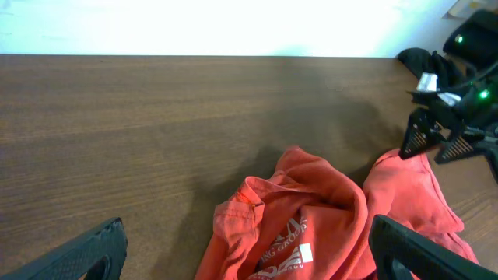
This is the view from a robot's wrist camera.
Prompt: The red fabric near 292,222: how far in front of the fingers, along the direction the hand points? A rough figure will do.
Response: Roughly 0.13 m.

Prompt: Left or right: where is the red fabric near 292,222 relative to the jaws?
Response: Right.

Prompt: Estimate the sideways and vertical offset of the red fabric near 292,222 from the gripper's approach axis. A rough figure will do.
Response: 0.05 m to the right / 0.12 m down.

